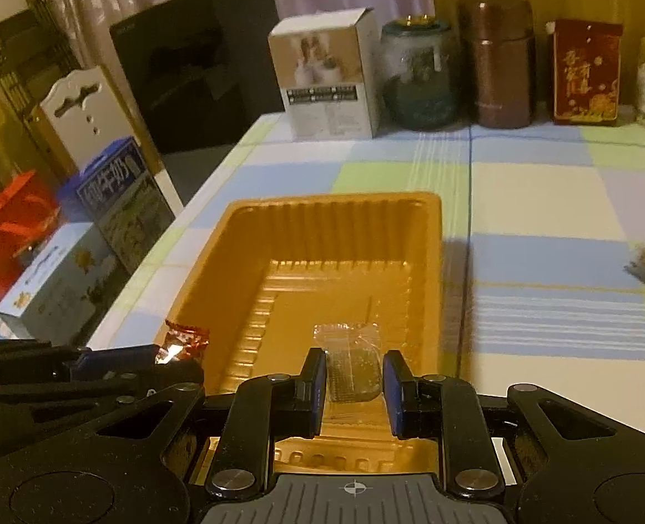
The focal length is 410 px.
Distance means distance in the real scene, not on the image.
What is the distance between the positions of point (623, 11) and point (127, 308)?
82.4 centimetres

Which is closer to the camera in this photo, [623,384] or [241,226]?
[623,384]

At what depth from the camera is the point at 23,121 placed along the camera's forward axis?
151.1 centimetres

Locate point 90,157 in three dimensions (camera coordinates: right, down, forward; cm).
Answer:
(-79.5, -35.0, 122.6)

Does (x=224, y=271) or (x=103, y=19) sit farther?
(x=103, y=19)

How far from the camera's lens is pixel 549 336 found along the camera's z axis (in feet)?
0.977

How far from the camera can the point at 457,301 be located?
352 millimetres

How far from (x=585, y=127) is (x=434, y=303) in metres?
0.456

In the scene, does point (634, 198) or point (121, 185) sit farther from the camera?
point (121, 185)

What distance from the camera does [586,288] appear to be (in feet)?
1.047

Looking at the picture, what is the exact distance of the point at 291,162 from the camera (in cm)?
60.2

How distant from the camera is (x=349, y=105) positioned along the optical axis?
1.893 ft

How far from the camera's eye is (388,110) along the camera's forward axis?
61.1 centimetres

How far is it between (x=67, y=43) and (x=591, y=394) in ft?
8.146

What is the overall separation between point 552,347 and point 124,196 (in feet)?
2.959

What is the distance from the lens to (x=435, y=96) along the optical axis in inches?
21.68

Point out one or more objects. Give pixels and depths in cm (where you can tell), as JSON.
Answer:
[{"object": "clear packet", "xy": [350, 361]}, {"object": "orange tray", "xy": [427, 231], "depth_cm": 33.6}]

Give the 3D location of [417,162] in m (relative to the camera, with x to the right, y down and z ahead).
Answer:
(0.126, -0.134, 0.536)
